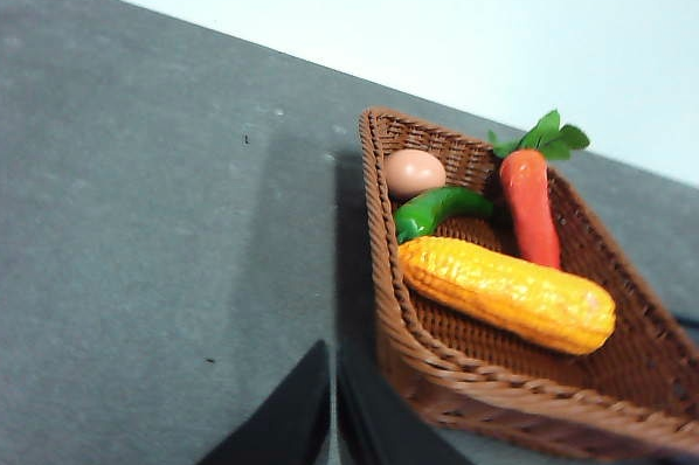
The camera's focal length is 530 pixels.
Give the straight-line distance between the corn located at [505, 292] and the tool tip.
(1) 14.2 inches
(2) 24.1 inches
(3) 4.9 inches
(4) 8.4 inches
(4) 8.4 inches
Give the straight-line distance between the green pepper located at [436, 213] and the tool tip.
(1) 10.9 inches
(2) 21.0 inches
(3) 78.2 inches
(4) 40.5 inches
(1) 10.9 inches
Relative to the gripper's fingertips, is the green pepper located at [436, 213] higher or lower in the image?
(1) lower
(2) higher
(2) higher
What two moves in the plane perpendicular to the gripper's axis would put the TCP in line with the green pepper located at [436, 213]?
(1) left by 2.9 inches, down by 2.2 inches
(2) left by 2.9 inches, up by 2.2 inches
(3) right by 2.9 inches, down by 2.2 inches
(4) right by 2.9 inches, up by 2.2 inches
(3) right by 2.9 inches, down by 2.2 inches
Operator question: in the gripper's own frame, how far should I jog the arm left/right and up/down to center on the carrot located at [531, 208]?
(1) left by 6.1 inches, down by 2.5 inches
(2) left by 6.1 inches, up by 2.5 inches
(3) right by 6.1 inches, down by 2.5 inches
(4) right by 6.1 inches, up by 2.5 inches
(3) right by 6.1 inches, down by 2.5 inches
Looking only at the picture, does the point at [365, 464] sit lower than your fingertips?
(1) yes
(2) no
(1) yes
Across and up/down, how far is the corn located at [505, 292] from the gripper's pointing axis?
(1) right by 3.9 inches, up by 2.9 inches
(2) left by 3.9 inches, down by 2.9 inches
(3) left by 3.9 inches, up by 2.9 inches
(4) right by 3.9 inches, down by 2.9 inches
(4) right by 3.9 inches, down by 2.9 inches
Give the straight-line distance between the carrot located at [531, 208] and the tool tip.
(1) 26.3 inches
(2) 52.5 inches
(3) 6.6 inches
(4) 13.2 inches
(4) 13.2 inches
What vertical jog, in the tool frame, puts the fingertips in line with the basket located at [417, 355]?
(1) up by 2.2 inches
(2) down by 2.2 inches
(2) down by 2.2 inches
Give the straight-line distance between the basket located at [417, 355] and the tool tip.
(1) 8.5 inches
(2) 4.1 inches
(2) 4.1 inches
